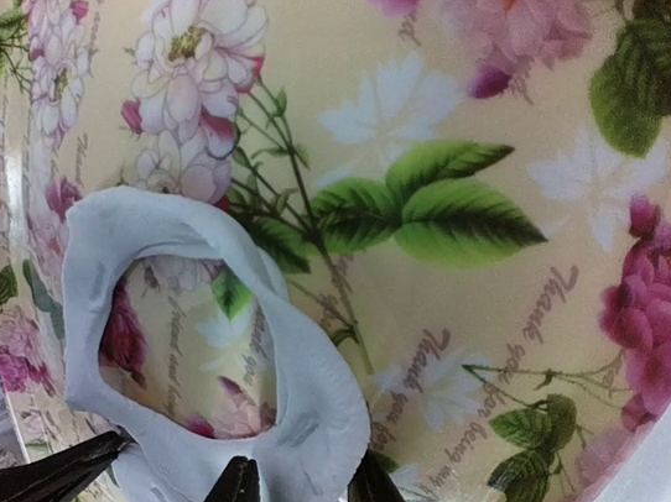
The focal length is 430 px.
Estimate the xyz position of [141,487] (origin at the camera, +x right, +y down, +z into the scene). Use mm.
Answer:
(-71, 89, 130)

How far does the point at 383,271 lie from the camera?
0.079 metres

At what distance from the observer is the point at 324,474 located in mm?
83

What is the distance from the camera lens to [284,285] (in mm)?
87

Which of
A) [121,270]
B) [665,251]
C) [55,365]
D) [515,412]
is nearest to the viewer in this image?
[665,251]

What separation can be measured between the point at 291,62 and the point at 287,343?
56mm

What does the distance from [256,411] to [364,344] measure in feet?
0.123

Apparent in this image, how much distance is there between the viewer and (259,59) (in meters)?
0.076

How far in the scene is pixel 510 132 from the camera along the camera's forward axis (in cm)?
6.4

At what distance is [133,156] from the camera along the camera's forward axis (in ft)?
0.311

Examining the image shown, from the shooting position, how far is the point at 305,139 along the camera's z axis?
0.077m

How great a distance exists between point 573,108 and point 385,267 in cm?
4.4

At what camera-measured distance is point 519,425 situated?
77 millimetres

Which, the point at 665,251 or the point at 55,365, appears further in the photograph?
the point at 55,365

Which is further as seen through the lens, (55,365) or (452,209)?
(55,365)

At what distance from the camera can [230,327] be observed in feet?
0.317

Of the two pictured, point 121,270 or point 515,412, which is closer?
point 515,412

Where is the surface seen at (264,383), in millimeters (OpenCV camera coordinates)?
(-17, 32, 97)

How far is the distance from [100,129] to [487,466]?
12.5 centimetres

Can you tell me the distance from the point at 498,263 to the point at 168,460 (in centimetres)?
11.1

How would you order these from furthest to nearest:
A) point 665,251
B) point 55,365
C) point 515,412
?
point 55,365, point 515,412, point 665,251

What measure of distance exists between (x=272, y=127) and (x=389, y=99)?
2.3cm

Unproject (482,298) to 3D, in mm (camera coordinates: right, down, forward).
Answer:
(26, 8, 73)
